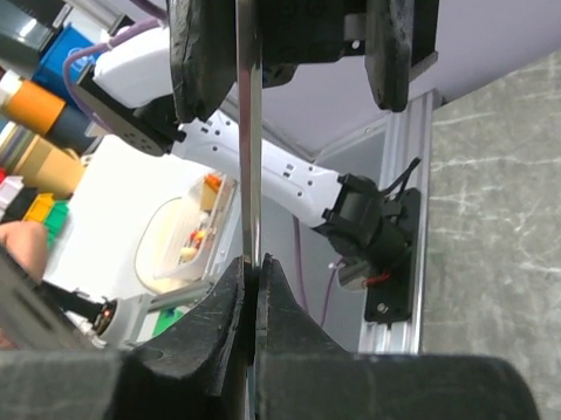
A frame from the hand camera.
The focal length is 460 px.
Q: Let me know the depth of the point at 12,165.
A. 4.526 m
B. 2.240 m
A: B. 2.240 m
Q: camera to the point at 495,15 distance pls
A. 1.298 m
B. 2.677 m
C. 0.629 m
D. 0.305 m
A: C. 0.629 m
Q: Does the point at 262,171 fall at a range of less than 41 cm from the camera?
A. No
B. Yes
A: A. No
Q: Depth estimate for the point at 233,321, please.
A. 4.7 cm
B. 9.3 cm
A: B. 9.3 cm
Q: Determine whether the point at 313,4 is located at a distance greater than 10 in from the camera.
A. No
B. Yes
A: A. No
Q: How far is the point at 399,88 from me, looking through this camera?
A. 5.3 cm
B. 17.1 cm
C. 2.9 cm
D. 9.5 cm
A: D. 9.5 cm
